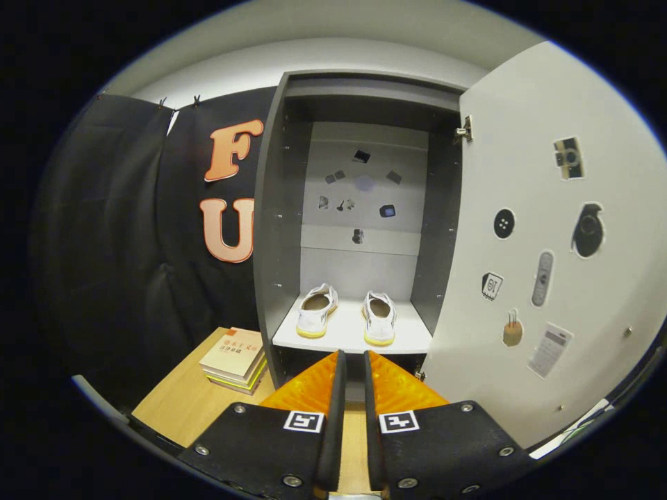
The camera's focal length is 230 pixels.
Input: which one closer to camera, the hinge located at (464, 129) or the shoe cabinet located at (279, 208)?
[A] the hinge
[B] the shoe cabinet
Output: [A] the hinge
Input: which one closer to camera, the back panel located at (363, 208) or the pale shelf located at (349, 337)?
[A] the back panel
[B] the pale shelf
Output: [B] the pale shelf
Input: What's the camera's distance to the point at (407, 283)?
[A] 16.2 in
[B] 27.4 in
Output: [B] 27.4 in
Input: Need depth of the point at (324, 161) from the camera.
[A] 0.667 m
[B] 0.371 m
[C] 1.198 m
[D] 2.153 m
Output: [A] 0.667 m
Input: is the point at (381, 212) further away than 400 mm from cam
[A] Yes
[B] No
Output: [A] Yes
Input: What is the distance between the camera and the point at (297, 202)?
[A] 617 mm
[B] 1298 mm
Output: [A] 617 mm
